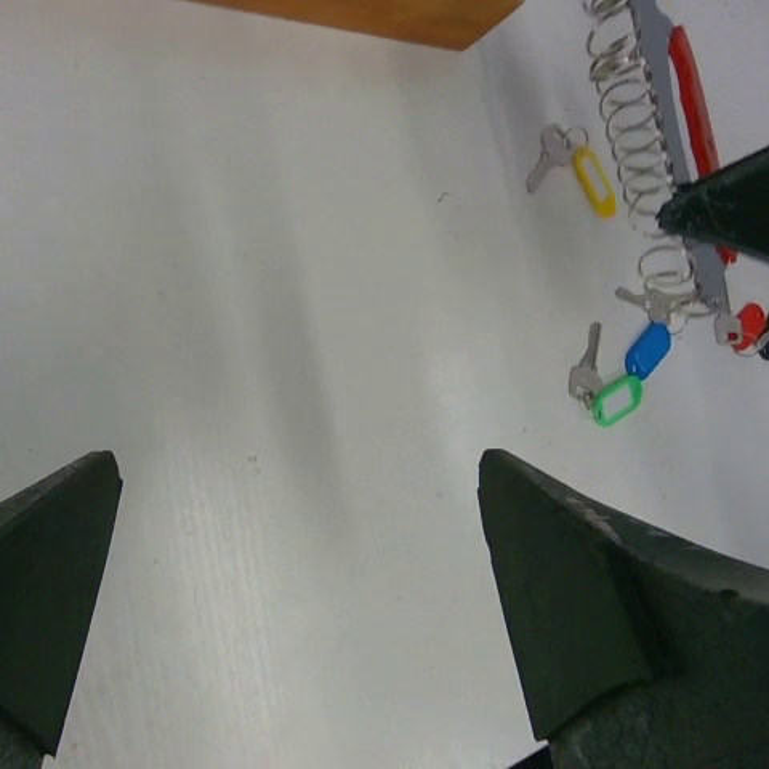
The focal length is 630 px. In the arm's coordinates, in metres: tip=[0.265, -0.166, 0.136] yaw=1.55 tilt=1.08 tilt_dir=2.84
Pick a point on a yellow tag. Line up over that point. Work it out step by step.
Yellow tag: pixel (603, 199)
Spot straight below the gripper: (164, 466)
Gap right in the image ≈ 0.277 m
Gap up in the image ≈ 0.166 m
Image right, in the arm's axes = (cos(yaw), sin(yaw)) = (cos(1.55), sin(1.55)) = (0.021, 1.000)
Image up, in the arm's axes = (-sin(yaw), cos(yaw)) = (-1.000, 0.021)
Move = gap right × image right + gap up × image up = 0.277 × (0.021, 1.000) + 0.166 × (-1.000, 0.021) = (-0.160, 0.280) m
New position = tip + move = (0.265, -0.166) + (-0.160, 0.280) = (0.105, 0.114) m
Distance to move = √((-0.160)² + 0.280²) = 0.322 m
Already lined up (within 0.02 m)? 0.322 ≥ 0.02, so no
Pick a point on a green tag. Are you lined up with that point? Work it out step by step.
Green tag: pixel (617, 401)
Spot straight below the gripper: (164, 466)
Gap right in the image ≈ 0.278 m
Gap up in the image ≈ 0.037 m
Image right, in the arm's axes = (cos(yaw), sin(yaw)) = (cos(1.55), sin(1.55)) = (0.021, 1.000)
Image up, in the arm's axes = (-sin(yaw), cos(yaw)) = (-1.000, 0.021)
Move = gap right × image right + gap up × image up = 0.278 × (0.021, 1.000) + 0.037 × (-1.000, 0.021) = (-0.031, 0.279) m
New position = tip + move = (0.265, -0.166) + (-0.031, 0.279) = (0.234, 0.113) m
Distance to move = √((-0.031)² + 0.279²) = 0.281 m
Lined up (within 0.02 m)? 0.281 ≥ 0.02, so no
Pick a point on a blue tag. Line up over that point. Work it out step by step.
Blue tag: pixel (652, 345)
Spot straight below the gripper: (164, 466)
Gap right in the image ≈ 0.314 m
Gap up in the image ≈ 0.075 m
Image right, in the arm's axes = (cos(yaw), sin(yaw)) = (cos(1.55), sin(1.55)) = (0.021, 1.000)
Image up, in the arm's axes = (-sin(yaw), cos(yaw)) = (-1.000, 0.021)
Move = gap right × image right + gap up × image up = 0.314 × (0.021, 1.000) + 0.075 × (-1.000, 0.021) = (-0.068, 0.316) m
New position = tip + move = (0.265, -0.166) + (-0.068, 0.316) = (0.197, 0.150) m
Distance to move = √((-0.068)² + 0.316²) = 0.323 m
Already lined up (within 0.02 m)? 0.323 ≥ 0.02, so no
